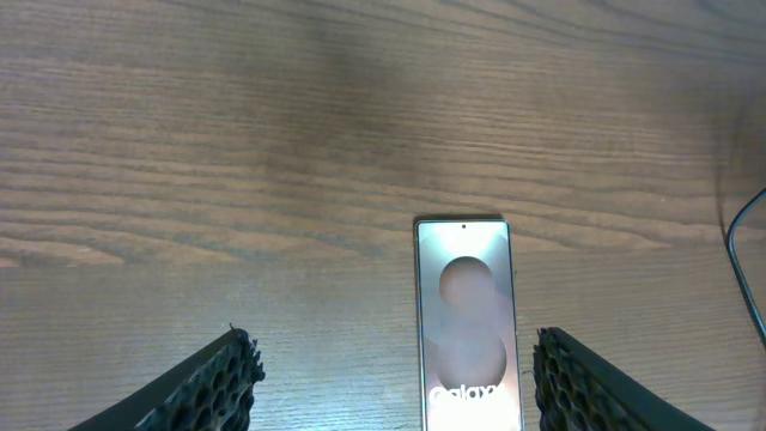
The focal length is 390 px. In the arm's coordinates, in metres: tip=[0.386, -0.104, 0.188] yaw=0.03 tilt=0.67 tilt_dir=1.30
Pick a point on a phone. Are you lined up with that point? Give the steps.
Phone: at (463, 269)
Where the gripper would land if lowered vertically: (323, 308)
Offset right in the image ≈ 0.104 m
Offset up in the image ≈ 0.029 m
Image right, in the arm's axes = (cos(yaw), sin(yaw)) = (cos(0.03), sin(0.03)) = (1.000, 0.030)
Image up, in the arm's axes = (-sin(yaw), cos(yaw)) = (-0.030, 1.000)
Move = offset right × image right + offset up × image up = 0.104 × (1.000, 0.030) + 0.029 × (-0.030, 1.000) = (0.103, 0.032) m
Target = tip + move = (0.386, -0.104) + (0.103, 0.032) = (0.489, -0.072) m
Distance to move = √(0.103² + 0.032²) = 0.108 m
Lined up (within 0.02 m)? 0.108 ≥ 0.02, so no
